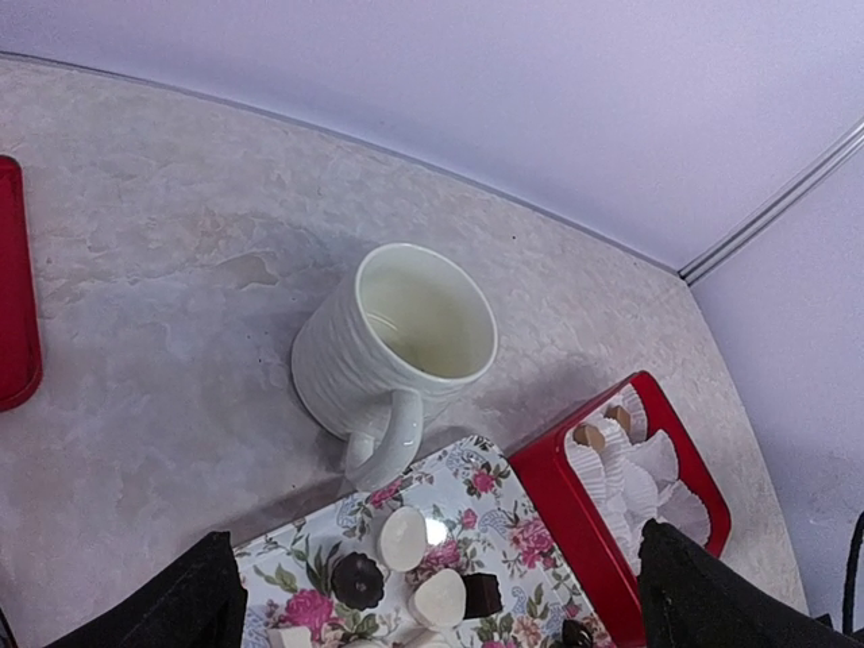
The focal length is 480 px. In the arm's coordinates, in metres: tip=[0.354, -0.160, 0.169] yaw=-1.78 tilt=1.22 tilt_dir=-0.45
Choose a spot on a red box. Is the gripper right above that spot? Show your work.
Red box: pixel (567, 506)
Where the gripper would land: (266, 603)
Gap right in the image ≈ 0.175 m
Gap up in the image ≈ 0.069 m
Image right, in the arm's axes = (cos(yaw), sin(yaw)) = (cos(-1.78), sin(-1.78)) = (-0.208, -0.978)
Image up, in the arm's axes = (-sin(yaw), cos(yaw)) = (0.978, -0.208)
Move = gap right * image right + gap up * image up = 0.175 * (-0.208, -0.978) + 0.069 * (0.978, -0.208) = (0.031, -0.186) m
Goal = tip + move = (0.354, -0.160) + (0.031, -0.186) = (0.385, -0.346) m
Distance to move = sqrt(0.031^2 + (-0.186)^2) = 0.189 m
Lined up (within 0.02 m)? 0.189 >= 0.02, so no
